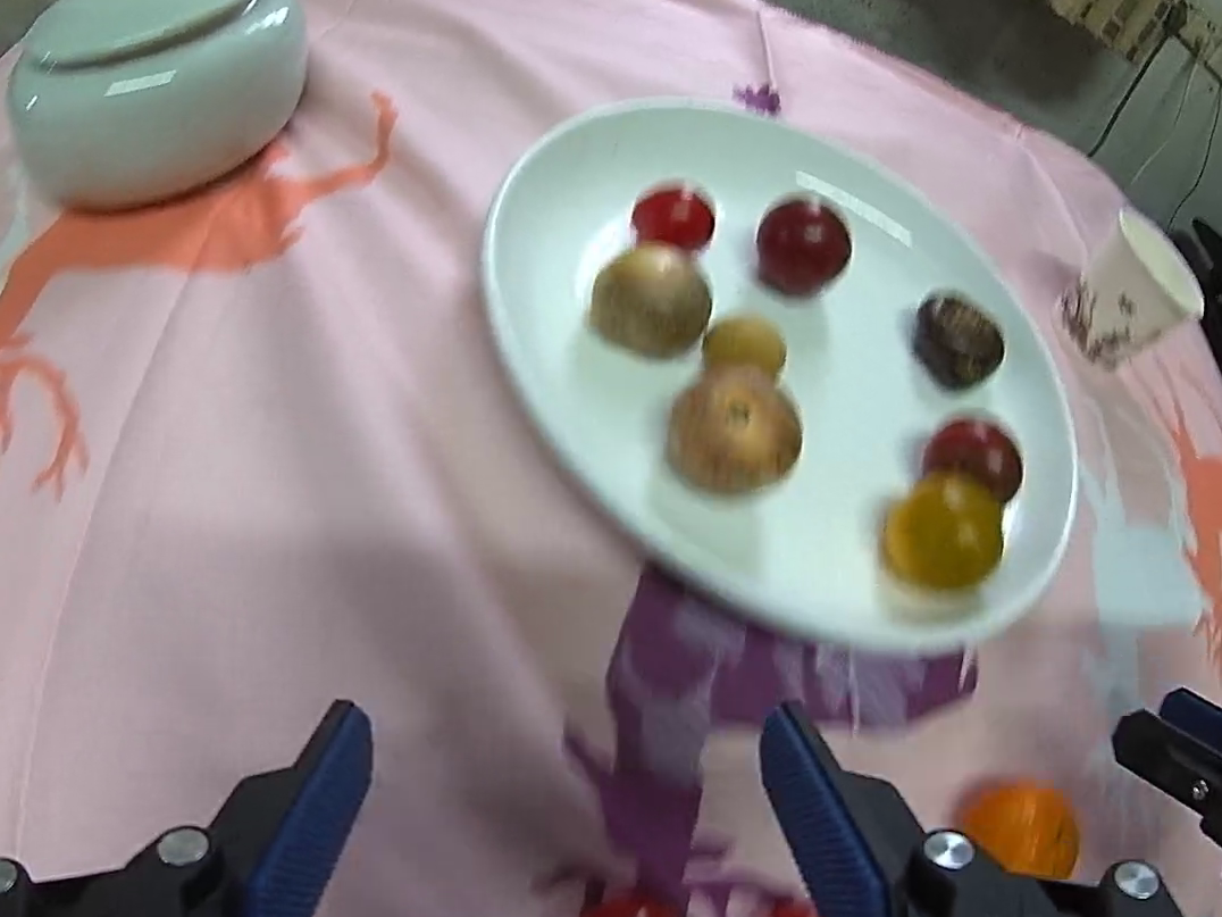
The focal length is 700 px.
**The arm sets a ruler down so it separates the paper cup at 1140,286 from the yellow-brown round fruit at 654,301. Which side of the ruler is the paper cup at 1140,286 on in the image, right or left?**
right

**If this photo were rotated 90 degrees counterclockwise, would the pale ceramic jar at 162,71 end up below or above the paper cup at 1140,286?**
below

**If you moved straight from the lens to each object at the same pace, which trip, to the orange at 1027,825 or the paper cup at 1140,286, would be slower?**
the paper cup

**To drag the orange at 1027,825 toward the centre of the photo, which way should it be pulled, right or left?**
left

